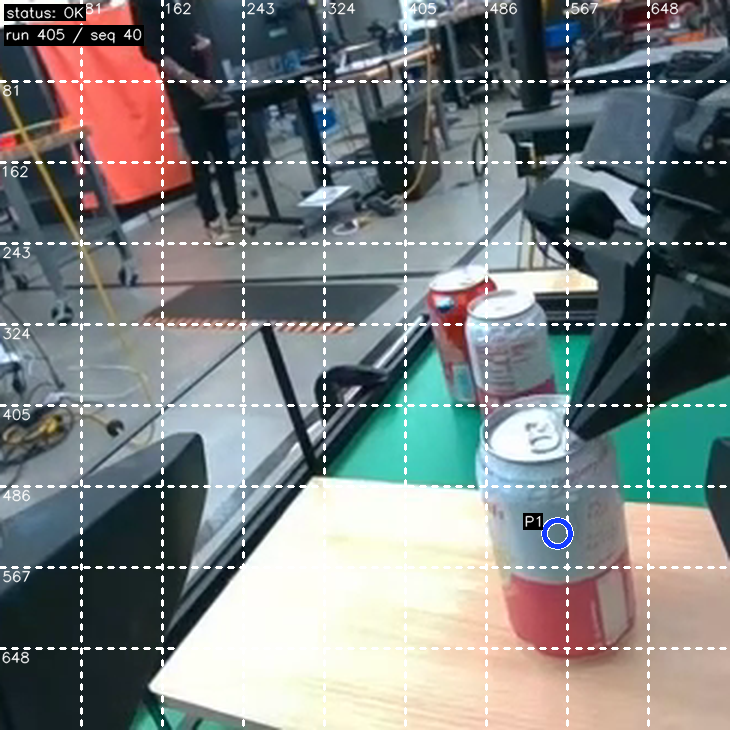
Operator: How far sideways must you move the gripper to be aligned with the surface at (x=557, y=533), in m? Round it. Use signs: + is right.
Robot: 0.06
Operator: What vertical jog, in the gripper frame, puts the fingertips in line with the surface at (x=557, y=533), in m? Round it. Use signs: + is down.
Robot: 0.13
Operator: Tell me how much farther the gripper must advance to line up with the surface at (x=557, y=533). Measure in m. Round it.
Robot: 0.17
